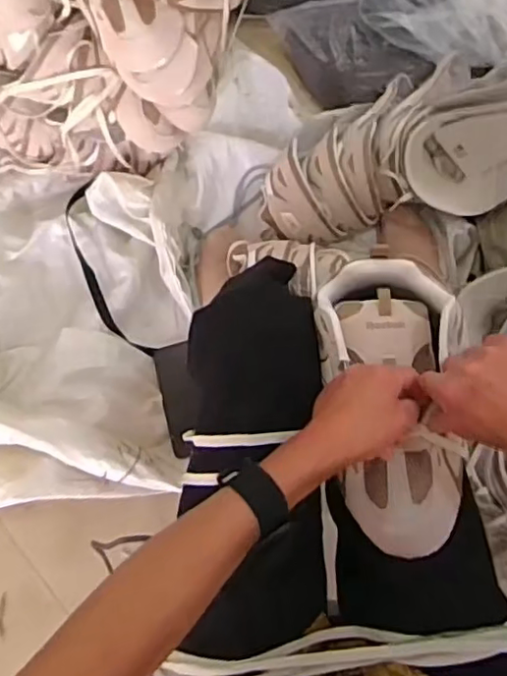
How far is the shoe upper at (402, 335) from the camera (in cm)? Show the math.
Opposite edges: (381, 259), (400, 558)
Physical size: about 25.0 cm
Apparent size = sqrt((400 - 381)^2 + (558 - 259)^2) = 300 px
Focal length: about 600 px
Distance from the camera = focal length * physical size / apparent size = 600 * 25.0 / 300 = 50.0 cm
